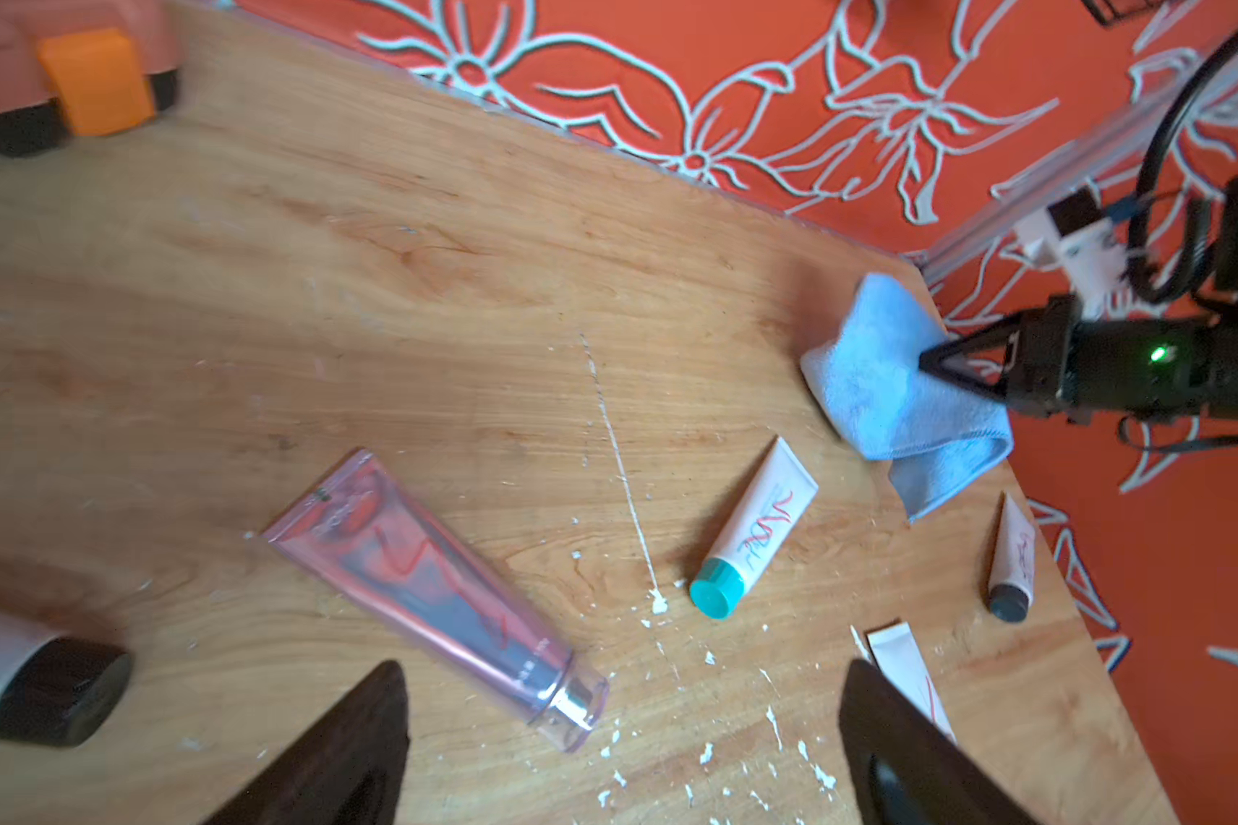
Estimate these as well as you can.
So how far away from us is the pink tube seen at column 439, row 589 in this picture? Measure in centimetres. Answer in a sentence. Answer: The pink tube seen at column 439, row 589 sits 21.5 cm from the camera.
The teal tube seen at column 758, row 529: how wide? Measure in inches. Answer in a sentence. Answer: The teal tube seen at column 758, row 529 is approximately 1.5 in in width.
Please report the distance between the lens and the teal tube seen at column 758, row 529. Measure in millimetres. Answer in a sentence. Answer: The distance from the camera to the teal tube seen at column 758, row 529 is 317 mm.
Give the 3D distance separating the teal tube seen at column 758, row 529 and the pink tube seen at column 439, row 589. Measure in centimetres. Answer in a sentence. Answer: Going straight from the teal tube seen at column 758, row 529 to the pink tube seen at column 439, row 589 covers 19.9 cm.
